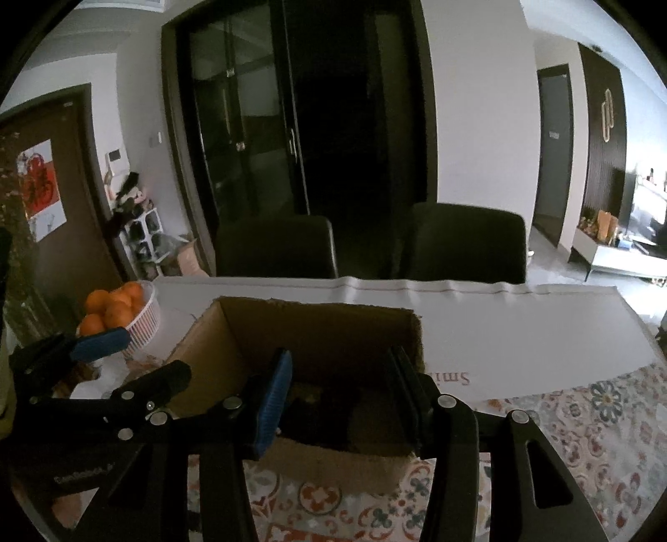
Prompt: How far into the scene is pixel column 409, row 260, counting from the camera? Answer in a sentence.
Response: I'd estimate 70.7 cm.

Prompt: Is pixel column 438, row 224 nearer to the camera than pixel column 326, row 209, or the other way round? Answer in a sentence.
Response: The closer one is pixel column 438, row 224.

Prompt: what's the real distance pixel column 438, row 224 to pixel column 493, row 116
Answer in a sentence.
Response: The distance is about 84.1 cm.

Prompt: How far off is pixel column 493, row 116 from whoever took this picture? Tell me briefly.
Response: Looks like 87.2 cm.

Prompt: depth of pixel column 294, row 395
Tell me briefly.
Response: 32.2 cm, roughly.

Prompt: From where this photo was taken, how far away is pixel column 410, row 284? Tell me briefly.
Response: Close to 53.2 cm.

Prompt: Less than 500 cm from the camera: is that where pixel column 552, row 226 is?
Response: yes

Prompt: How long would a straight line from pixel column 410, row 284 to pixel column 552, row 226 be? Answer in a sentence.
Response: That's roughly 298.9 cm.

